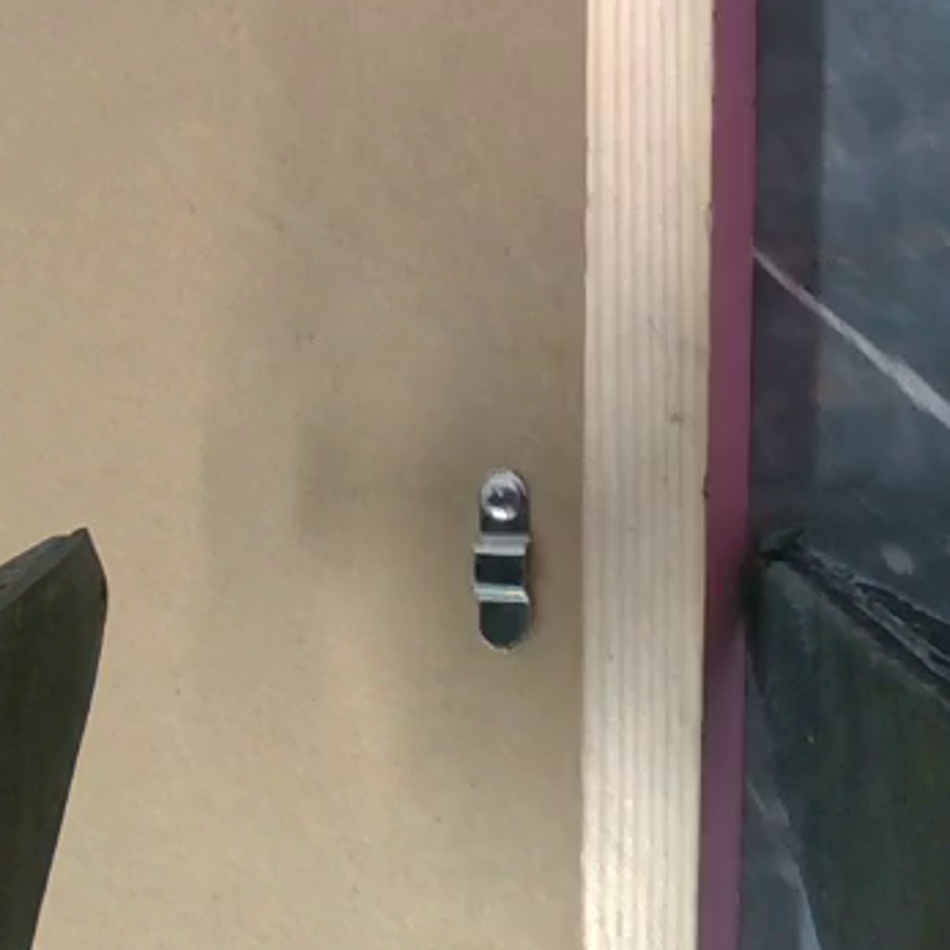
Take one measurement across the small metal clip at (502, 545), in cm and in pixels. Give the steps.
True size ≈ 2.5 cm
Edge pixels: (502, 469), (502, 647)
Size in pixels = 647 − 469 = 178 px
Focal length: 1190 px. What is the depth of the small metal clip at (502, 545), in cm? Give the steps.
Distance from the camera = focal length × true size ÷ size in pixels = 1190 × 2.5 ÷ 178 = 16.7 cm
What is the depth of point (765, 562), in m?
0.14
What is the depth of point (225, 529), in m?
0.19
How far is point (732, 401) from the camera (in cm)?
14.9
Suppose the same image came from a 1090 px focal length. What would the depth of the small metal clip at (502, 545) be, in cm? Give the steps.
Distance from the camera = focal length × true size ÷ size in pixels = 1090 × 2.5 ÷ 178 = 15.3 cm
